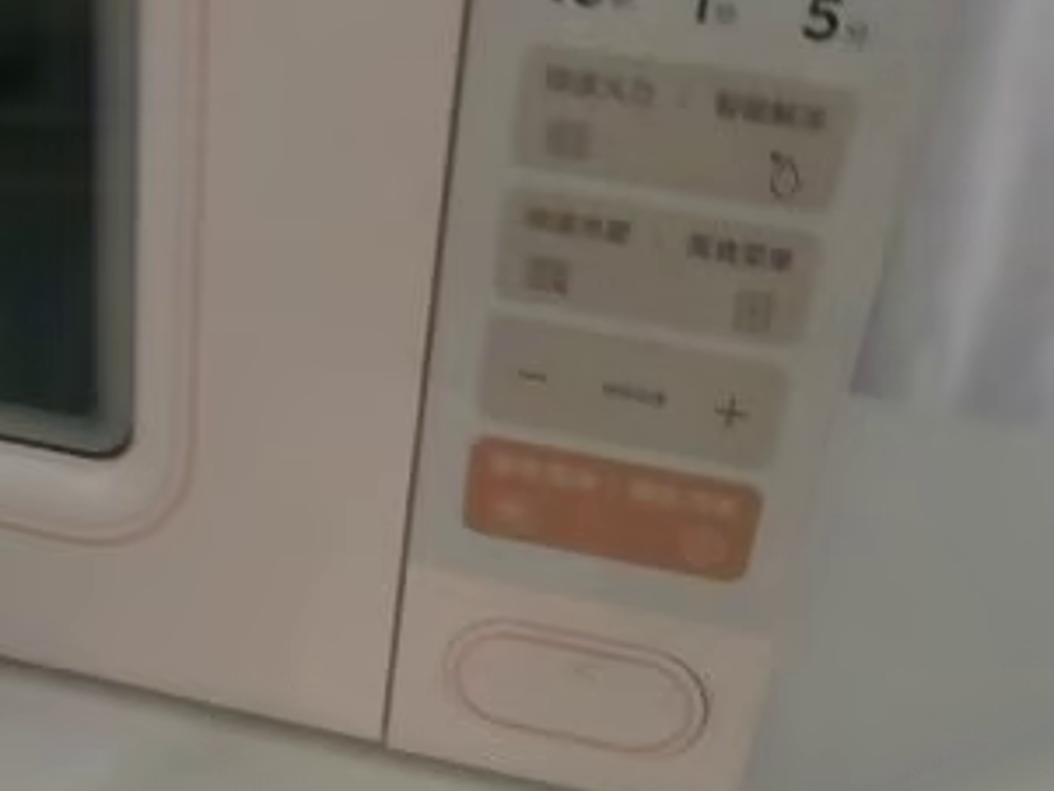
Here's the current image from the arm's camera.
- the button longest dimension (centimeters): 5.7
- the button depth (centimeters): 29.9
